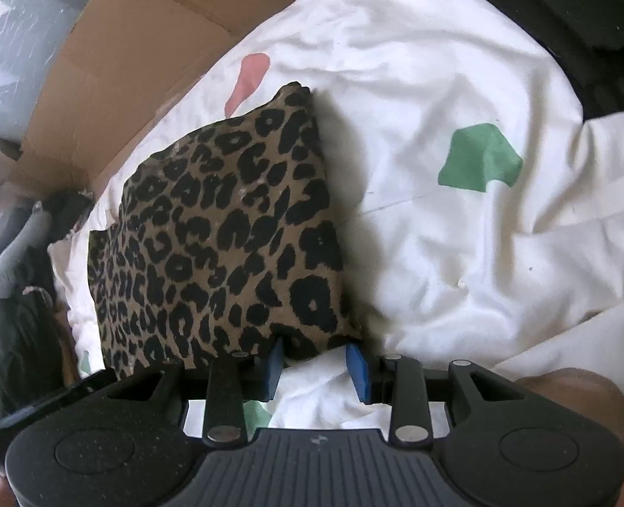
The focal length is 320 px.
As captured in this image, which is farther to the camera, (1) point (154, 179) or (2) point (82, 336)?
(2) point (82, 336)

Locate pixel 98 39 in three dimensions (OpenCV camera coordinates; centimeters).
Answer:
(-26.7, -26.9, 26.7)

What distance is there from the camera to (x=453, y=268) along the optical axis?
0.414 feet

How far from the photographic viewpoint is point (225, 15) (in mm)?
286

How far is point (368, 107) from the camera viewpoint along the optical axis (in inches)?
6.74

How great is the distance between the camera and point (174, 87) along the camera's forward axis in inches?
15.16

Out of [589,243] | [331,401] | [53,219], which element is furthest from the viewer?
[53,219]

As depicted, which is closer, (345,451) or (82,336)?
(345,451)

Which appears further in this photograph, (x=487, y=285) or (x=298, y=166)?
(x=298, y=166)

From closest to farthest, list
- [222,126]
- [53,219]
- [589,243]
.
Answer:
[589,243], [222,126], [53,219]

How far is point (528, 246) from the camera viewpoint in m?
0.104

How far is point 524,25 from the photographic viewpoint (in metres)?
0.116

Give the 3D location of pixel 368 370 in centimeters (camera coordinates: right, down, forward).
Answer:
(1.7, 3.7, 9.6)

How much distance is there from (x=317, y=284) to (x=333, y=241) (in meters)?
0.021

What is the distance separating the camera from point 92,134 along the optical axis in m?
0.433

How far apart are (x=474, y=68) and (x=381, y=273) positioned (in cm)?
12.0

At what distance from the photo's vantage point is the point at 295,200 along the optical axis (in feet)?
0.516

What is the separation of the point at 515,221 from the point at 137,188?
25.9cm

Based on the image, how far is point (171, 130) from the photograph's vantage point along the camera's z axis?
0.334 m

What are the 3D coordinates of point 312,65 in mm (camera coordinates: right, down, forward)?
(-1, -143, 216)

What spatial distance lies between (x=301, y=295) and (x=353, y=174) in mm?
70

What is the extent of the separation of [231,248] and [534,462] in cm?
17.0

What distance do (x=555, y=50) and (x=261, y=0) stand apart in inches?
11.85
